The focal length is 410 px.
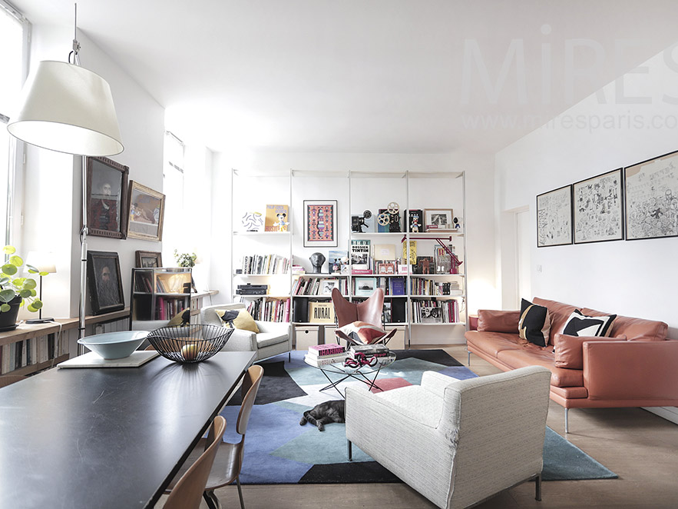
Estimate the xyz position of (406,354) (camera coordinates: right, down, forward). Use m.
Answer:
(0.92, 1.35, 5.53)

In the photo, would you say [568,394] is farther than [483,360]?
No

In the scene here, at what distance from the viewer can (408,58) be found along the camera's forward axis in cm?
352

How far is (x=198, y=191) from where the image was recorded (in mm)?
6190

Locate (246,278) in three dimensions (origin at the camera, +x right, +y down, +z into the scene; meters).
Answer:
(-1.45, 0.38, 6.39)

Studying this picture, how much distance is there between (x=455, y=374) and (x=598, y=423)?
1.51m

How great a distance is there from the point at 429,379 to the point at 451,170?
4.87 metres

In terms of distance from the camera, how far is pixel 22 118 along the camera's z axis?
143 cm

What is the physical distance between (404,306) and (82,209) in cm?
433

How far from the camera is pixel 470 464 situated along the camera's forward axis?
182 cm

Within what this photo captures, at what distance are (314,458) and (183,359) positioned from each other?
118 cm

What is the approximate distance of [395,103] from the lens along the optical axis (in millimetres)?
4500

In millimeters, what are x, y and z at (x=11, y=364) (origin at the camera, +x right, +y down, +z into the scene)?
(-2038, 685, 2549)

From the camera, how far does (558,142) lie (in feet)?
15.7

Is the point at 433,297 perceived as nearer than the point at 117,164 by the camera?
No

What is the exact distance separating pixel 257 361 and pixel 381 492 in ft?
8.72

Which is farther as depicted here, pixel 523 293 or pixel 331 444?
pixel 523 293

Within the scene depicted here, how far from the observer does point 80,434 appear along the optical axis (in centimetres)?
114

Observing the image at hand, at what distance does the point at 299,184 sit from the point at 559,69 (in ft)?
12.7

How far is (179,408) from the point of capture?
4.46 ft

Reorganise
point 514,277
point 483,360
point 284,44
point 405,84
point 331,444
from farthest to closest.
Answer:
point 514,277 > point 483,360 > point 405,84 > point 284,44 > point 331,444

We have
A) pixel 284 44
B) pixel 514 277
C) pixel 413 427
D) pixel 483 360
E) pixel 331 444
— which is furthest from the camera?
pixel 514 277

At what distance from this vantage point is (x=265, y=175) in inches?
249
